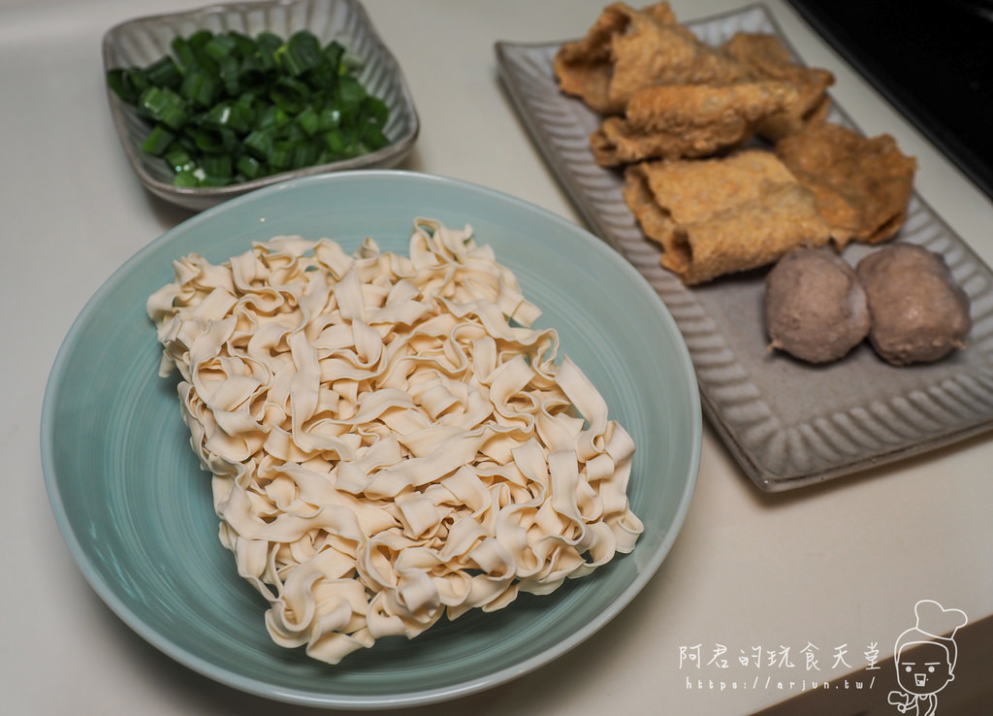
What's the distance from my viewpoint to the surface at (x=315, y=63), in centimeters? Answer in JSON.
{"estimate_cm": 45.1}
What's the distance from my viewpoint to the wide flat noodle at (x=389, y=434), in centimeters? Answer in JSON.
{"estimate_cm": 34.2}
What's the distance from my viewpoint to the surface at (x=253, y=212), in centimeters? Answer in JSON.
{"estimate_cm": 38.1}
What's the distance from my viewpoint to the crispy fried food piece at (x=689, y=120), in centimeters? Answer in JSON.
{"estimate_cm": 43.8}
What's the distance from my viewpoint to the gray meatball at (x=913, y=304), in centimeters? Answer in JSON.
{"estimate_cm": 40.3}
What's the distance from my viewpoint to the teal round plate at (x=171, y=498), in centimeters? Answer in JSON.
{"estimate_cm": 35.0}
